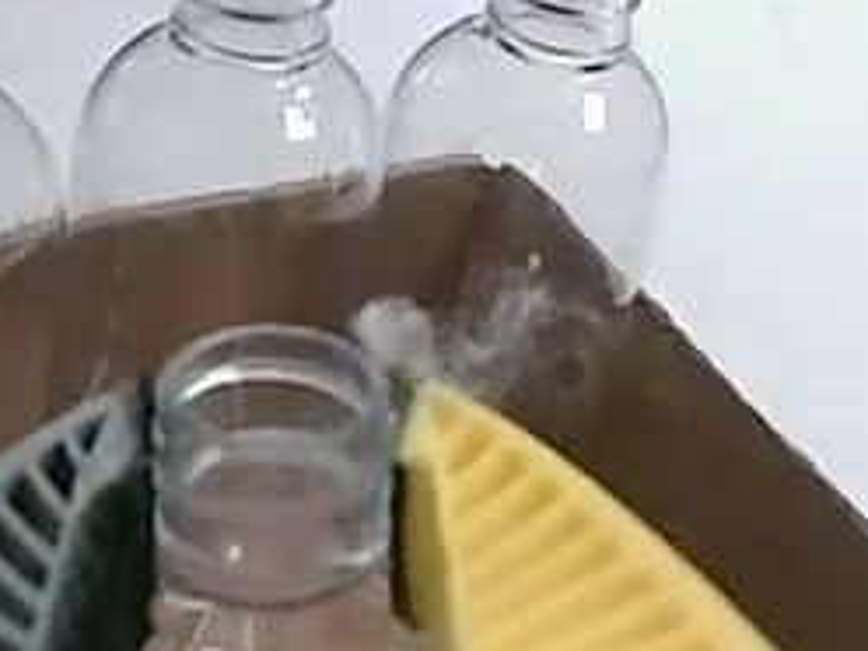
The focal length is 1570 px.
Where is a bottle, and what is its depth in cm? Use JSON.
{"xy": [229, 113], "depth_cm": 21.1}
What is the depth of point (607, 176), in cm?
23.6
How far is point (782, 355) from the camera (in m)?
0.341
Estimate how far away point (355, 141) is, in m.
0.216
